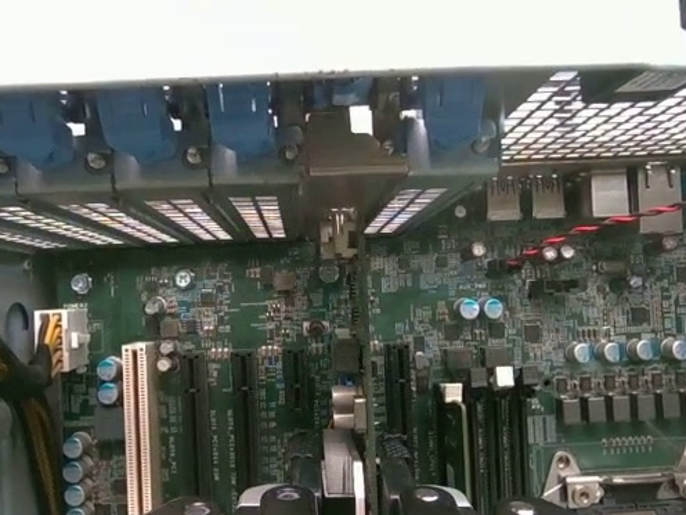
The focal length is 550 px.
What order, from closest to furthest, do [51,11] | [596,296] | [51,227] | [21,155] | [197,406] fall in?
[51,11]
[21,155]
[51,227]
[197,406]
[596,296]

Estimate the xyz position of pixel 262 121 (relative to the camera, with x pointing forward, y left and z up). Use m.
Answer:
(0.105, 0.015, 0.026)

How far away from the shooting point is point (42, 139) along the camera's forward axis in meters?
0.101

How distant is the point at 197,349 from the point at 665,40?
185 mm

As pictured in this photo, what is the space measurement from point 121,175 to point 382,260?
0.131 meters

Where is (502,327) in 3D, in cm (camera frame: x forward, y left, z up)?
(22.5, -6.5, -2.9)

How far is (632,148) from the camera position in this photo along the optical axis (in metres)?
0.187

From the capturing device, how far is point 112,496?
0.208 m

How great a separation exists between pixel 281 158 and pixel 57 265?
0.145 metres

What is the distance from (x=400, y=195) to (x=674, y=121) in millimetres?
86

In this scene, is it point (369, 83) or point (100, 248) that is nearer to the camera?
point (369, 83)

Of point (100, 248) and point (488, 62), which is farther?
point (100, 248)

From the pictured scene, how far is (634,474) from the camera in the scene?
0.731 ft

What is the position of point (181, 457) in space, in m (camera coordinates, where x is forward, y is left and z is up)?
(0.211, 0.064, -0.080)

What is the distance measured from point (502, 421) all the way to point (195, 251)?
0.465 feet

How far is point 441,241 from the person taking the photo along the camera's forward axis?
0.228 metres

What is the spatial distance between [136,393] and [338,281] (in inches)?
3.54

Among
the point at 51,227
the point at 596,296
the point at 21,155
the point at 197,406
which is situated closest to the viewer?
the point at 21,155

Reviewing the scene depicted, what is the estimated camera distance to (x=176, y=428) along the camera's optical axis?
212mm

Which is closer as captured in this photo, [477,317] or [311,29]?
[311,29]

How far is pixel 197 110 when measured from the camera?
0.111 meters

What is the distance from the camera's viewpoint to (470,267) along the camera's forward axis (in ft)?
0.748

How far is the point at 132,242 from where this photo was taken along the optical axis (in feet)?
0.667
